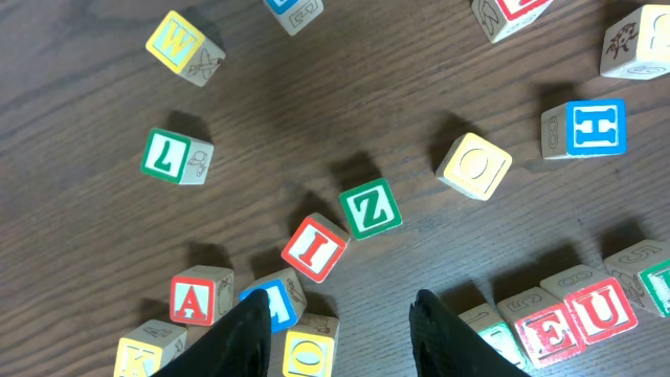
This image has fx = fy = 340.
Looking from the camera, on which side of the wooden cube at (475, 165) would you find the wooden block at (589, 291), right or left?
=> right
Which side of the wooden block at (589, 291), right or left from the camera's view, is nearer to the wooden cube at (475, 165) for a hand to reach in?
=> left
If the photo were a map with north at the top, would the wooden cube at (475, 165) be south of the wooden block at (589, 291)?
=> no
